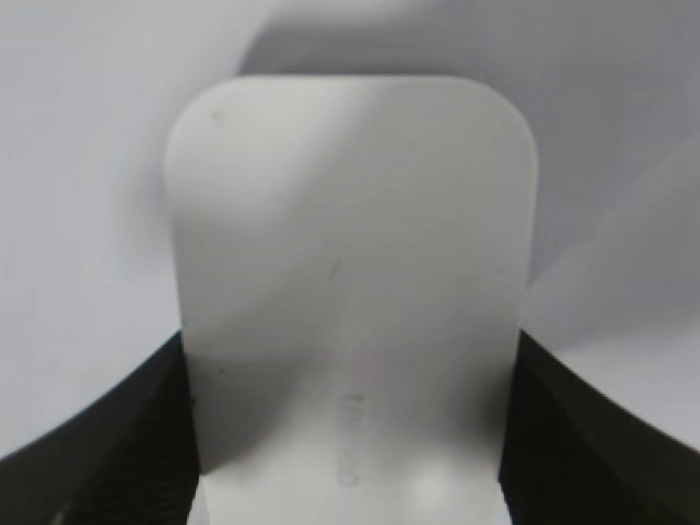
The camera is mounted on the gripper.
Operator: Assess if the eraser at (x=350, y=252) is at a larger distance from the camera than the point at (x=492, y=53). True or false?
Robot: false
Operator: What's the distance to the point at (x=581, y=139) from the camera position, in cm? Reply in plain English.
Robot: In this image, the depth of the point at (x=581, y=139) is roughly 11.9 centimetres.
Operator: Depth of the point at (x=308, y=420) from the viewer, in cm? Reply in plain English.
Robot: From the lens, the point at (x=308, y=420) is about 10.4 centimetres away.
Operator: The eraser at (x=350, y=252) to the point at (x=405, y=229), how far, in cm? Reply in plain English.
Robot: Straight-line distance, the eraser at (x=350, y=252) to the point at (x=405, y=229): 1.0 centimetres.
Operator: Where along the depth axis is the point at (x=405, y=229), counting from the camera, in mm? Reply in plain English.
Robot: Looking through the camera, the point at (x=405, y=229) is about 92 millimetres away.
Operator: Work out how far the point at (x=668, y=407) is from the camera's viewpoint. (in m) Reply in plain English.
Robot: Along the camera's viewing axis, the point at (x=668, y=407) is 0.143 metres out.
